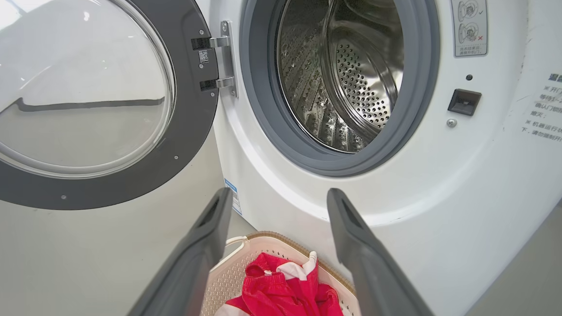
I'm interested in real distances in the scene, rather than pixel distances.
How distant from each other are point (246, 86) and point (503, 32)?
15.00 inches

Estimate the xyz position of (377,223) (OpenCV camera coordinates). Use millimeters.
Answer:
(135, 93, 343)

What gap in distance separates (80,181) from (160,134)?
163mm

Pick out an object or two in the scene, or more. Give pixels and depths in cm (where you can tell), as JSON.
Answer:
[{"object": "grey rubber ring", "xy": [272, 119]}, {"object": "steel drum", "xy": [345, 69], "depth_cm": 63.8}, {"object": "basket", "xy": [236, 280], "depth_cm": 50.3}]

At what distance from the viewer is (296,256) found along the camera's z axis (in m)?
0.483

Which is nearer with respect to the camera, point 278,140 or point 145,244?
point 278,140

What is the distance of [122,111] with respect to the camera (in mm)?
404

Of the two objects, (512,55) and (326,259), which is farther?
(326,259)

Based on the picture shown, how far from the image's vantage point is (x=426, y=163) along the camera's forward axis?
0.922 feet

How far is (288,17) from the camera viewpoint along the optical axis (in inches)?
17.81

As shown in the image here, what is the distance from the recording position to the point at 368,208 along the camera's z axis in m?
0.362

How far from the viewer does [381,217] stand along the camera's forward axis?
1.121 ft

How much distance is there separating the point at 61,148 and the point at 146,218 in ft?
1.370

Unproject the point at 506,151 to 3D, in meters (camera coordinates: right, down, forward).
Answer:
(0.193, -0.006, 0.207)

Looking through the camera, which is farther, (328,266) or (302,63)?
(302,63)

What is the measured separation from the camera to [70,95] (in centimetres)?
35.3

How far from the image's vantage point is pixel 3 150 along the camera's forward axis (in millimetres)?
332

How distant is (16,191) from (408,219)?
0.604m
